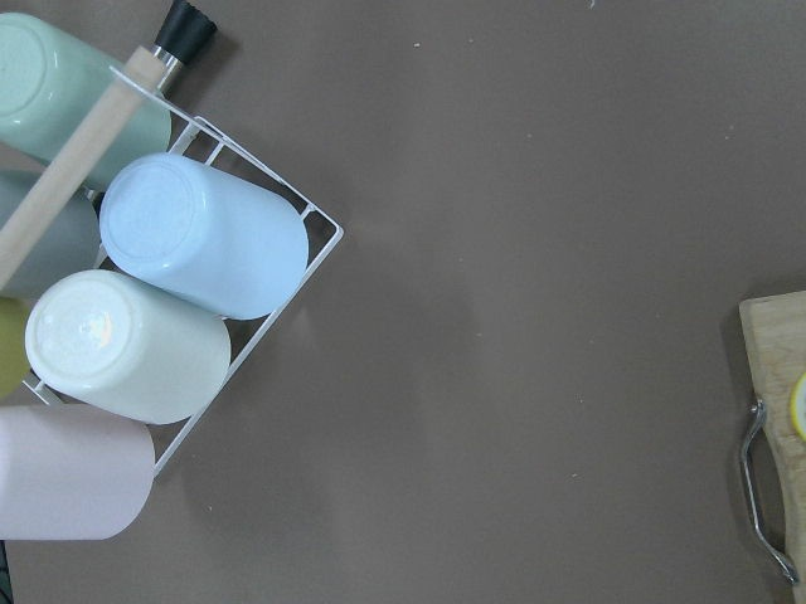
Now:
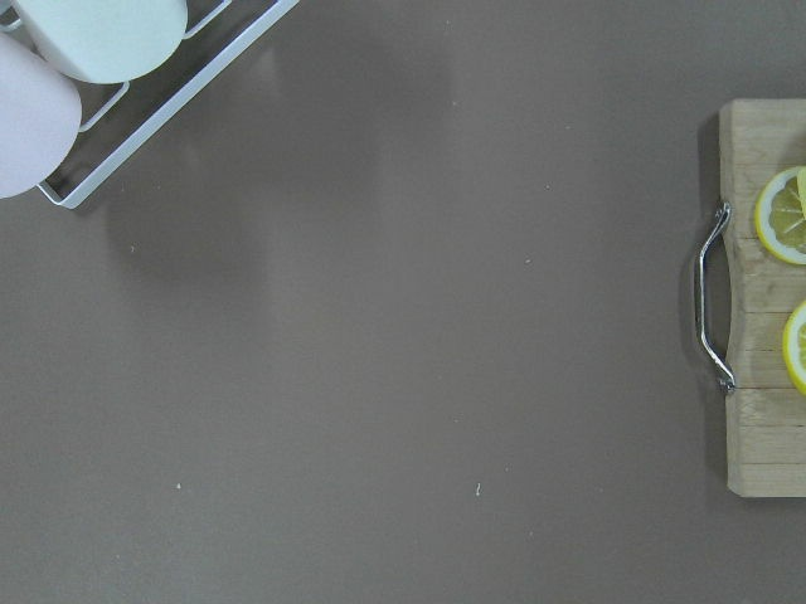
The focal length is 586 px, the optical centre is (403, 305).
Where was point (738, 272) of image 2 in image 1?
[784, 468]
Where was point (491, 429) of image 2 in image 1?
out of view
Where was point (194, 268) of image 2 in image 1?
[266, 518]
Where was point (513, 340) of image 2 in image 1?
[571, 552]
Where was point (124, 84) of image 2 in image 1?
hidden
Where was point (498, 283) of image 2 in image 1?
[548, 500]
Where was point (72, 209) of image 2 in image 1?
[154, 478]
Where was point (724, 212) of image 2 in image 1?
[760, 410]
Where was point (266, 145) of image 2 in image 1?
[313, 397]
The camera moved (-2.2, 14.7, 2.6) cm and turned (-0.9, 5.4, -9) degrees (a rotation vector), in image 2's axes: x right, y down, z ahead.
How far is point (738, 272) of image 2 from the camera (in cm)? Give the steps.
In image 1: (784, 468)
Lens distortion: small
With the camera's turn undone = (784, 468) rotated by (0.9, -5.4, 9) degrees = (681, 500)
Parallax in y = 500 − 272 = 228 px
Pixels from centre = 500 − 305 = 195 px
Depth = (focal length × move down − pixels from centre × move ahead) ÷ parallax = (586 × 14.7 − 195 × 2.6) ÷ 228 = (8614.2 − 507) ÷ 228 = 8107.2 ÷ 228 = 35.6 cm
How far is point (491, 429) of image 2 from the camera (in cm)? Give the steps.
In image 1: out of view, so can't triangulate
Depth by eye ≈ 36.8 cm
